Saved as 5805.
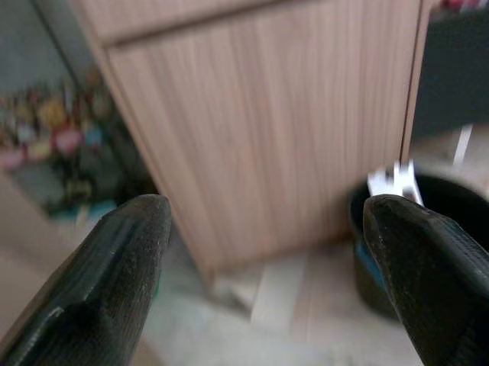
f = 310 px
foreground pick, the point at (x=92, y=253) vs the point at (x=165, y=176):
the point at (x=92, y=253)
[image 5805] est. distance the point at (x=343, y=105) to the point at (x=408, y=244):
603 mm
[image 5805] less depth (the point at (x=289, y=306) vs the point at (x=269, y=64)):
the point at (x=269, y=64)
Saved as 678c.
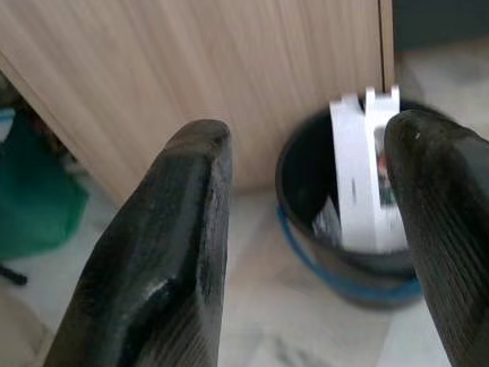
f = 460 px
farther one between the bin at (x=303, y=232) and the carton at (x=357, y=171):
the carton
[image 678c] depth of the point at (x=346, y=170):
723 mm
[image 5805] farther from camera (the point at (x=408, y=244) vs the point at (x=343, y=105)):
the point at (x=343, y=105)
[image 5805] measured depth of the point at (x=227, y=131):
618 mm
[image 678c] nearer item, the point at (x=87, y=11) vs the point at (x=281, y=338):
the point at (x=87, y=11)
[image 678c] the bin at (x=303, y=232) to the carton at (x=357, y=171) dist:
167 mm
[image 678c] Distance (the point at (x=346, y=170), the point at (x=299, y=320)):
300 mm
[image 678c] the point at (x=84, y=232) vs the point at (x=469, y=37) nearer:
the point at (x=469, y=37)
